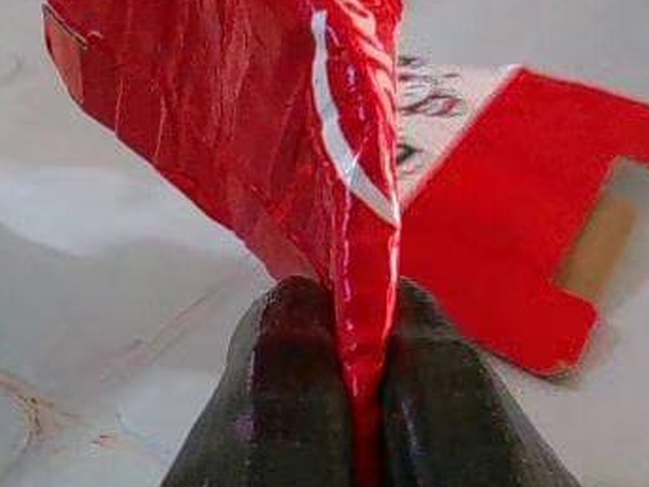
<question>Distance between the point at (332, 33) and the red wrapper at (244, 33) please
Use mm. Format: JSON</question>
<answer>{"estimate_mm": 18}</answer>
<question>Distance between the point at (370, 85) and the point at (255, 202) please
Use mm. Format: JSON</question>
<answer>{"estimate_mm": 36}</answer>
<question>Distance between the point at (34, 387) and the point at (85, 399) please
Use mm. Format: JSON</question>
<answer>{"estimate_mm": 10}</answer>
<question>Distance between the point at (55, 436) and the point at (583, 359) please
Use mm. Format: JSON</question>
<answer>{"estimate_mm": 104}</answer>
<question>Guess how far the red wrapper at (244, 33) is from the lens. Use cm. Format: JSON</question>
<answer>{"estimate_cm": 10.4}</answer>
